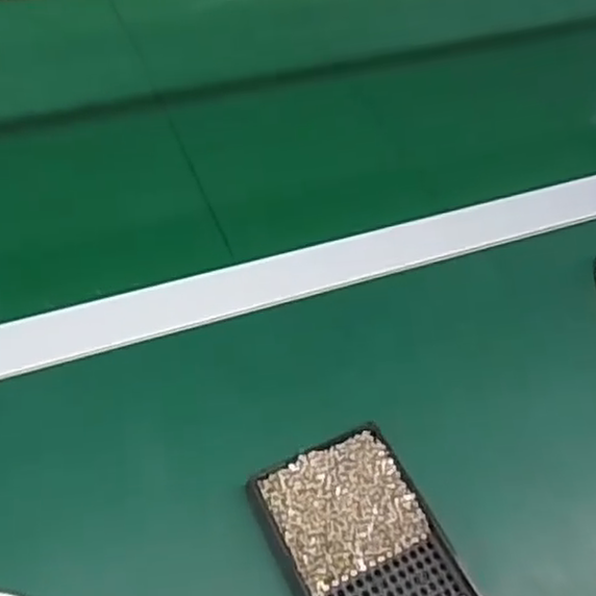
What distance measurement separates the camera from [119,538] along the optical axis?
41.2 cm

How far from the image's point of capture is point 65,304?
514 millimetres

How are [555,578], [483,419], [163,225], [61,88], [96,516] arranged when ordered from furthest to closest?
[61,88], [163,225], [483,419], [555,578], [96,516]

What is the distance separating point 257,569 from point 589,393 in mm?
264

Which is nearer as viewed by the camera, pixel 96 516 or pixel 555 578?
pixel 96 516

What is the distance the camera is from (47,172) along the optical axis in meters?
0.568

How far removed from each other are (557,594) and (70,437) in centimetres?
29.1

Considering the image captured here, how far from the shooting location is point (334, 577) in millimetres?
421

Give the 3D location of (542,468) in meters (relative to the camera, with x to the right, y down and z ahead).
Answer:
(0.153, 0.106, 0.500)

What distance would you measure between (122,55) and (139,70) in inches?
0.89

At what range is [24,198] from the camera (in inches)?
21.62

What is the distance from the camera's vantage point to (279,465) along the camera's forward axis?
445 mm

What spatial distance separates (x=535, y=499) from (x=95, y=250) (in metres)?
0.345

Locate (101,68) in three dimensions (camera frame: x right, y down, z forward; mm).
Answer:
(-199, -233, 694)

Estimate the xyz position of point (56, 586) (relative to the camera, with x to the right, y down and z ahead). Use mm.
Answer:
(-129, 151, 392)

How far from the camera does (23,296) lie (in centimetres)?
50.9

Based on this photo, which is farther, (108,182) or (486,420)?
(108,182)

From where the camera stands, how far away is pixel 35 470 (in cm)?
40.7

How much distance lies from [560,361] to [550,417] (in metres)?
0.047

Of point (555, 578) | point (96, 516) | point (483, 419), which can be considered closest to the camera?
point (96, 516)

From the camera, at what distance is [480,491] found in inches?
18.91

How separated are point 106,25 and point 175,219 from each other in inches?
11.26

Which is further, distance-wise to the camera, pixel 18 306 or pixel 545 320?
pixel 545 320
